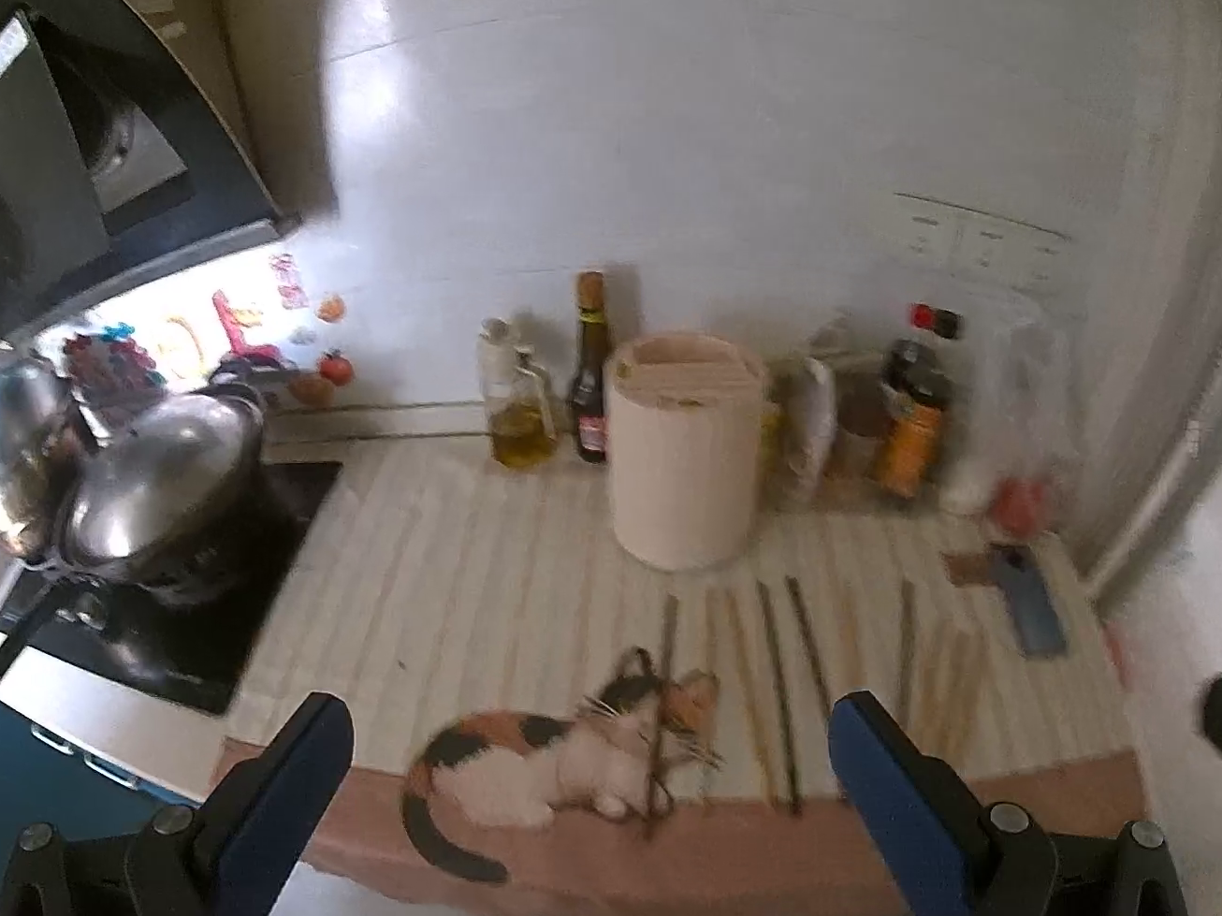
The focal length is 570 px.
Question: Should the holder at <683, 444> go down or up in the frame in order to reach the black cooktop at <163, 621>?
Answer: Down

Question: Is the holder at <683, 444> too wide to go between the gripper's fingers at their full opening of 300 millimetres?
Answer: No

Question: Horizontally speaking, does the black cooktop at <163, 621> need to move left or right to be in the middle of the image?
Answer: Right

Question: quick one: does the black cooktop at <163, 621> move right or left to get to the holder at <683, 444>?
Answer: Right

